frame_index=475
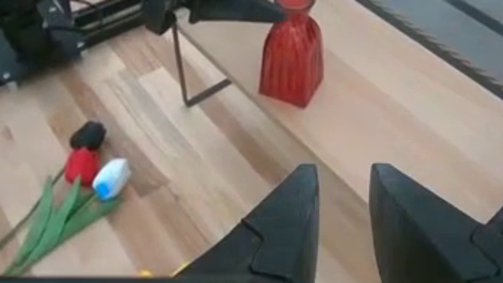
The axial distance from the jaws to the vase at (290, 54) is 0.327 meters.
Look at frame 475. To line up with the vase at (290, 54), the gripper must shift left.
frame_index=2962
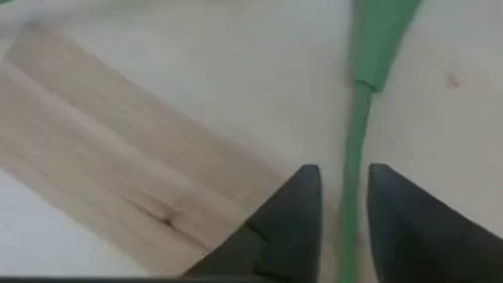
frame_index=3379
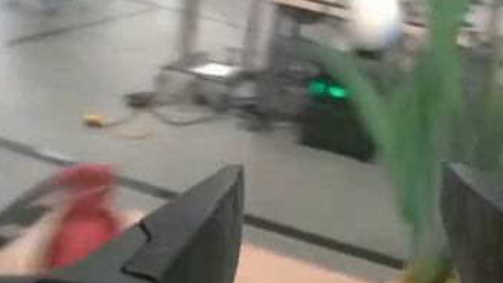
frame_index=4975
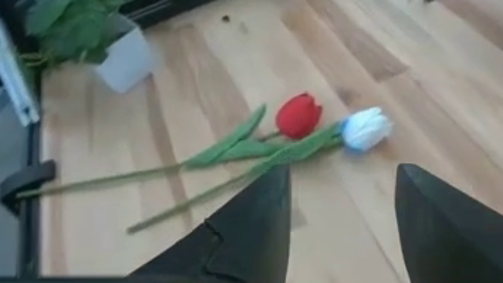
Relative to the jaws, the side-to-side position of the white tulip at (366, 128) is 0.049 meters right.
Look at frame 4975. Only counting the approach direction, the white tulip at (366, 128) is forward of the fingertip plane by 0.292 meters.
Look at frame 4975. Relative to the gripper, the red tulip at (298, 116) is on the left.
